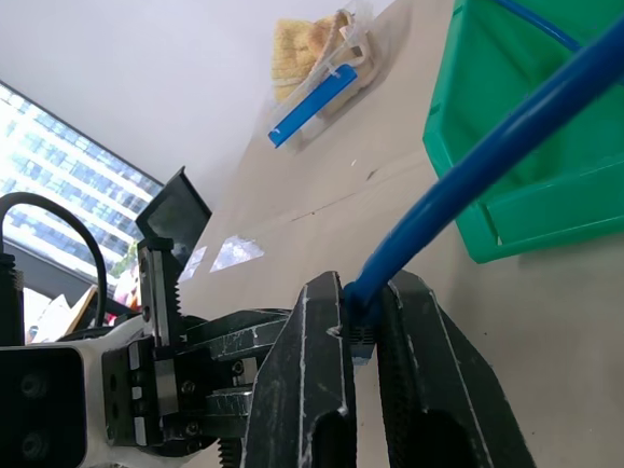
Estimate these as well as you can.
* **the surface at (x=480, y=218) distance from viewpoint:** 172 millimetres.
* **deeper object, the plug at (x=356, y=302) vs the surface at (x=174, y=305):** The surface at (x=174, y=305).
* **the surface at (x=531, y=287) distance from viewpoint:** 193 millimetres.
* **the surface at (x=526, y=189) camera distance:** 165 millimetres.
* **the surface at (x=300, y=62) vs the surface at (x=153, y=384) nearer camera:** The surface at (x=153, y=384).
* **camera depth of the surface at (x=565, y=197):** 156 millimetres.
